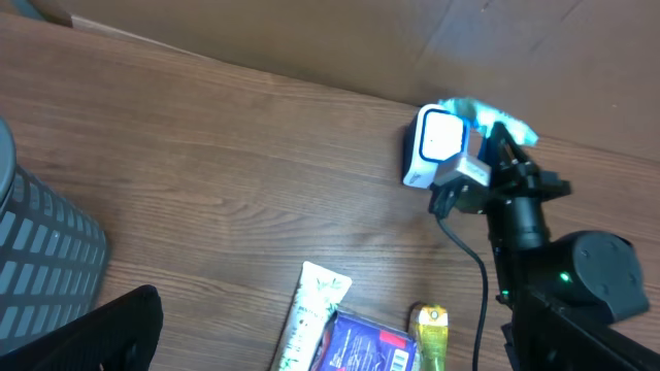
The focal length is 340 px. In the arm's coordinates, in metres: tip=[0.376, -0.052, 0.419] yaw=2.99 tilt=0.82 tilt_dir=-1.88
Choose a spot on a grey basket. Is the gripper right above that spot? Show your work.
Grey basket: pixel (54, 245)
Where the gripper would land: (280, 306)
Offset right in the picture ≈ -0.235 m
Offset up in the picture ≈ 0.054 m
Picture right, in the arm's axes = (cos(yaw), sin(yaw)) = (cos(2.99), sin(2.99)) = (-0.989, 0.151)
Picture up, in the arm's axes = (-sin(yaw), cos(yaw)) = (-0.151, -0.989)
Move = offset right * picture right + offset up * picture up = -0.235 * (-0.989, 0.151) + 0.054 * (-0.151, -0.989) = (0.224, -0.089) m
New position = tip + move = (0.376, -0.052) + (0.224, -0.089) = (0.600, -0.141) m
Length of the move = sqrt(0.224^2 + (-0.089)^2) = 0.241 m
Lined up (within 0.02 m)? 0.241 >= 0.02, so no
